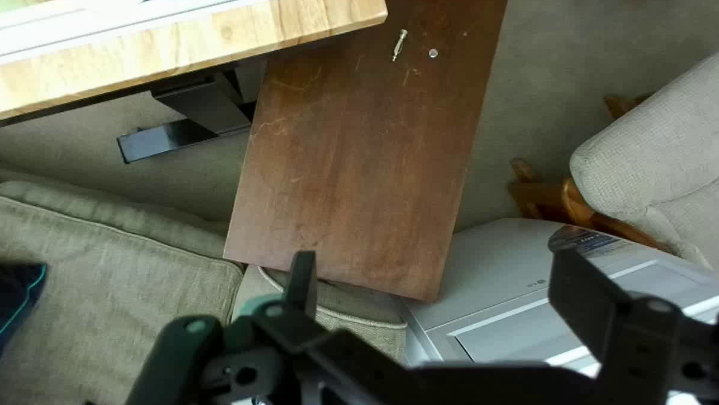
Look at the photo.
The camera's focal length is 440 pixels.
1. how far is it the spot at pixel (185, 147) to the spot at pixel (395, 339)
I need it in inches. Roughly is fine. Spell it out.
Thirty-six inches.
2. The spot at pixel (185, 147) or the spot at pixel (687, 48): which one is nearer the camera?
The spot at pixel (185, 147).
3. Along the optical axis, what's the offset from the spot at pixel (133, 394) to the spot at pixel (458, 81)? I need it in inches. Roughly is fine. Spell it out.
Twenty-nine inches.
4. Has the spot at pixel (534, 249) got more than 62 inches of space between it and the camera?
No.
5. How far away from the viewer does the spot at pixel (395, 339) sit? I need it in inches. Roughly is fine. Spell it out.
Twenty-eight inches.
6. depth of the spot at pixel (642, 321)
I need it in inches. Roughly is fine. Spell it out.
Four inches.
